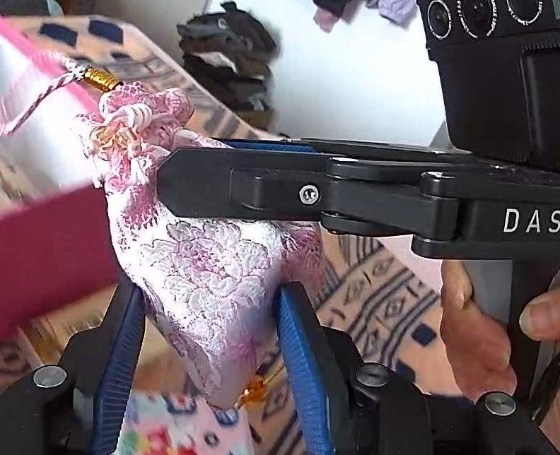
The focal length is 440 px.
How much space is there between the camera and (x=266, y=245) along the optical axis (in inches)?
4.70

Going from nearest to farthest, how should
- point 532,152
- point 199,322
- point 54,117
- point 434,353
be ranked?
point 199,322 < point 532,152 < point 54,117 < point 434,353

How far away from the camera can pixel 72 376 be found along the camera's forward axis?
7.5 cm

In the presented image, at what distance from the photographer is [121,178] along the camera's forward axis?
0.11 metres

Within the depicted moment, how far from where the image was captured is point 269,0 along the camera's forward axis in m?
1.60

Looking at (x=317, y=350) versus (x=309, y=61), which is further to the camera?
(x=309, y=61)

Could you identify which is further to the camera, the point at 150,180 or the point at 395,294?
the point at 395,294

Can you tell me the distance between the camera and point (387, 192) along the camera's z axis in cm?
9.0

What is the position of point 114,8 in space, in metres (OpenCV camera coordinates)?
(-0.882, -1.203, 2.049)

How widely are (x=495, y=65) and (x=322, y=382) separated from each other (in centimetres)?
12.3

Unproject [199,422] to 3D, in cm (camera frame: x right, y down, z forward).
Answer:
(-3.8, 10.2, 20.8)

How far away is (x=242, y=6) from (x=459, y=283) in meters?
1.80

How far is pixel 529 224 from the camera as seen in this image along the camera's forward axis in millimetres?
87

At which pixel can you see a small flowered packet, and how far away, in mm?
(183, 446), 193 mm

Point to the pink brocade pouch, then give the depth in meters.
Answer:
[211,266], 0.113 meters

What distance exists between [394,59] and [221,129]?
114.1 cm

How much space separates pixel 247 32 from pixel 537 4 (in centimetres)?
158.2

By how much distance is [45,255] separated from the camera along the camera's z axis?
0.617 feet

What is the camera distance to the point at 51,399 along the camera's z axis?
67 millimetres
